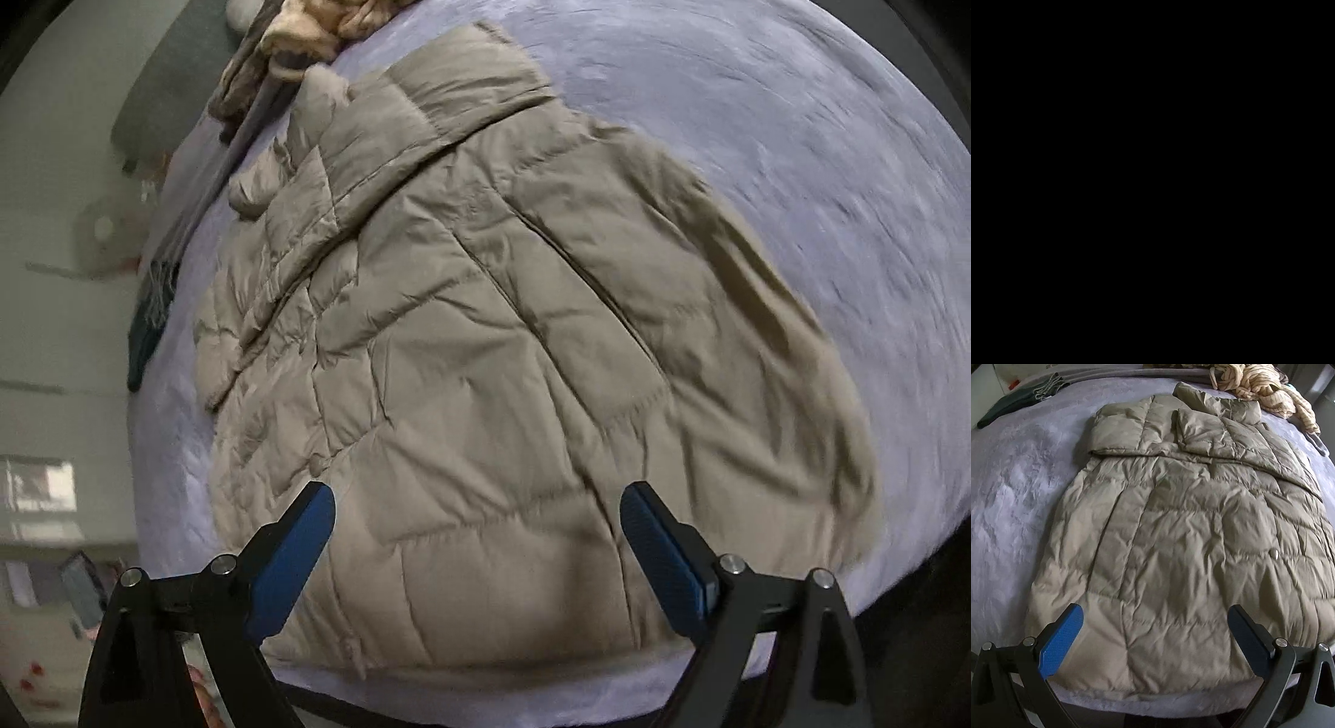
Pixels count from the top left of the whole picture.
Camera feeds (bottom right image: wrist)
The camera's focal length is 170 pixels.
camera range to the surface at (1049, 641): 6.1 cm
farther object (the small snap at (1275, 554) | the surface at (1034, 610)): the small snap at (1275, 554)
depth order the surface at (1125, 414) vs the surface at (1172, 655) - farther: the surface at (1125, 414)
depth to the surface at (1235, 483): 22.4 cm
